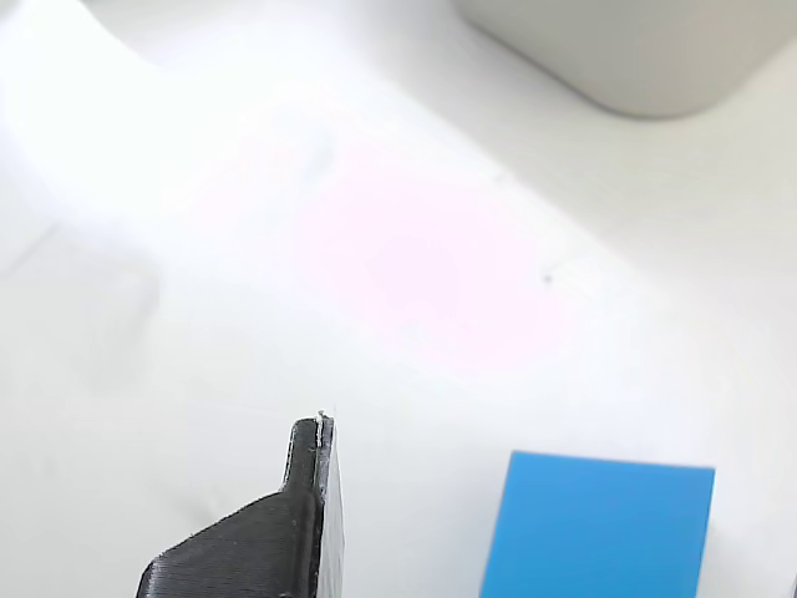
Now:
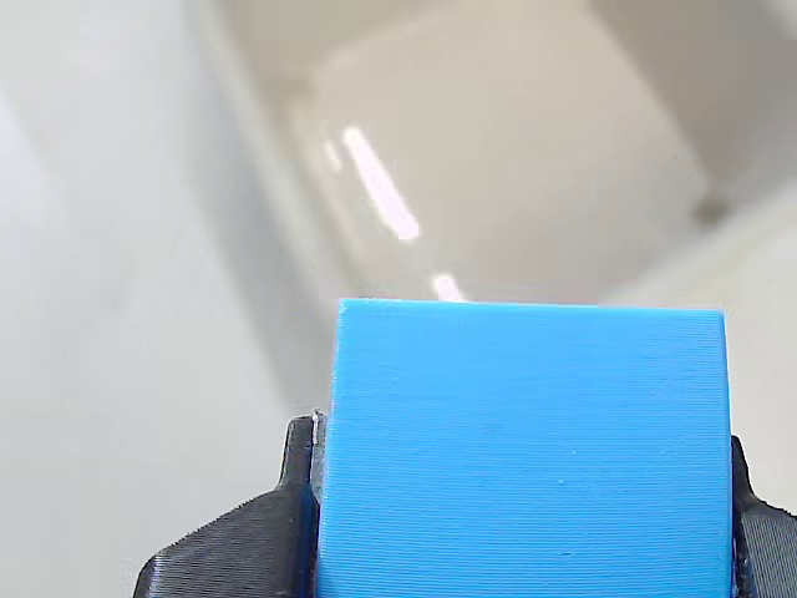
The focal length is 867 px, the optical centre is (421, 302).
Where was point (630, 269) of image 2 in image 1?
out of view
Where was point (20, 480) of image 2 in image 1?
[241, 353]
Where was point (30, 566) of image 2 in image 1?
[258, 440]
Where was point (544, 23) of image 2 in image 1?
out of view
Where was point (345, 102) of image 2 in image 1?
out of view
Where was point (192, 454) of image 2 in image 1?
[441, 268]
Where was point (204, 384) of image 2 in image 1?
[442, 205]
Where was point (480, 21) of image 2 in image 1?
out of view
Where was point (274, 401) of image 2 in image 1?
[519, 200]
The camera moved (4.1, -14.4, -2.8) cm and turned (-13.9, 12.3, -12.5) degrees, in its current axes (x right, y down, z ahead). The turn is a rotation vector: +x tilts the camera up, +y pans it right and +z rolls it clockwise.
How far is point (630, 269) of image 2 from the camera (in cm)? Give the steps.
Same point in image 1: out of view, so can't triangulate
Estimated depth ≈ 33.9 cm
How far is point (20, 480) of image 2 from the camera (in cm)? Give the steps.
Same point in image 1: (241, 353)
Lens distortion: too large to triangulate
Estimated depth ≈ 30.2 cm
